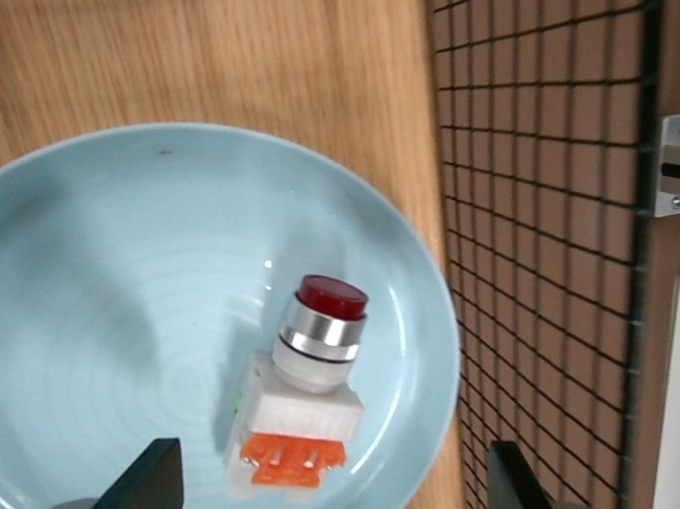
Tell me if the tool tip is pointed at the small white-and-orange red button at [301, 396] with no more than 3.4cm of miss.
Yes
State the lateral offset of the glossy pale blue plate at [55, 309] with respect to the gripper tips. I need it in cm.
9.1cm to the left
Approach-axis distance from fingertips to the glossy pale blue plate at [55, 309], please. I need it in cm.
Around 0.8cm
How far ahead along the tool axis is the small white-and-orange red button at [301, 396] from the TCP, in cm?
Around 1.2cm
